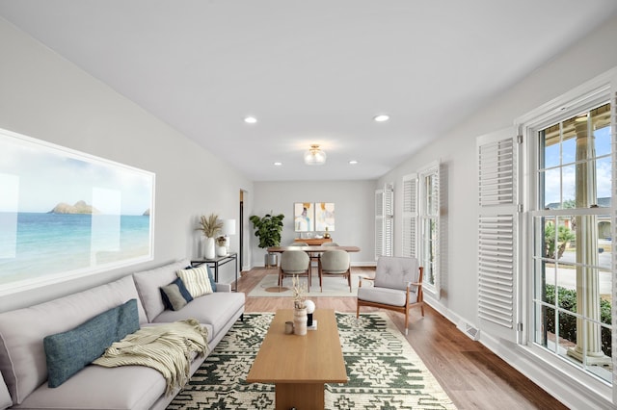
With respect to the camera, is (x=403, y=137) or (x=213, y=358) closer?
(x=213, y=358)

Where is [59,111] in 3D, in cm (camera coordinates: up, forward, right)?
(72, 234, -191)

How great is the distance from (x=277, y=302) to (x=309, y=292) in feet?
3.16

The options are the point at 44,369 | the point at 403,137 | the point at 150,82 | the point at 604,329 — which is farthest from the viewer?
the point at 403,137

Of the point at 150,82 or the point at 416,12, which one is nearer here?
the point at 416,12

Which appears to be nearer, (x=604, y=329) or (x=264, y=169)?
(x=604, y=329)

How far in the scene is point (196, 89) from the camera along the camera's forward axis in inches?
115

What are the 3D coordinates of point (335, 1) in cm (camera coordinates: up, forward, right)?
(115, 172, 16)

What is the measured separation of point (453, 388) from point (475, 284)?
1407 millimetres

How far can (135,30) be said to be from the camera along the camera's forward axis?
78.2 inches

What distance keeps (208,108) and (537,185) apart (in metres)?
3.37

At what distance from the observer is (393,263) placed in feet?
15.0

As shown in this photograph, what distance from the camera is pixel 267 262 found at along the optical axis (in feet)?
29.4

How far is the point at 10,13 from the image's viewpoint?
72.7 inches

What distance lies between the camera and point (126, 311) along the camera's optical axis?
245cm

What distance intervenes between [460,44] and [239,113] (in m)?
2.32

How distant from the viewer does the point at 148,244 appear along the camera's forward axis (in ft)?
11.6

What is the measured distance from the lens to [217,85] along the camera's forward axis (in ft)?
9.22

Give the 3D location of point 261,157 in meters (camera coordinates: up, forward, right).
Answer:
(0.93, 5.94, -0.91)

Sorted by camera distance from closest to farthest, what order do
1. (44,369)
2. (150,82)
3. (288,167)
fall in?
(44,369), (150,82), (288,167)

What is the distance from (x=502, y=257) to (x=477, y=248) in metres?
0.53

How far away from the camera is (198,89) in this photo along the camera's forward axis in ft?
9.58

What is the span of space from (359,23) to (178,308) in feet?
10.0
